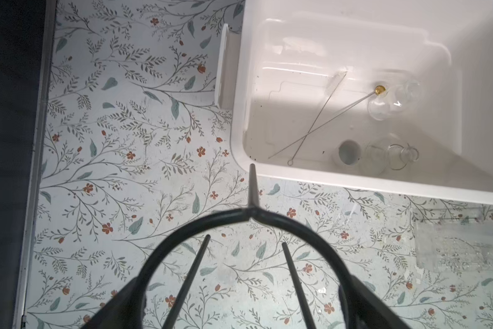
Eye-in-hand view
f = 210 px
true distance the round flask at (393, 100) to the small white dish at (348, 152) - 11.6 centimetres
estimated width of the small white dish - 4.8 centimetres
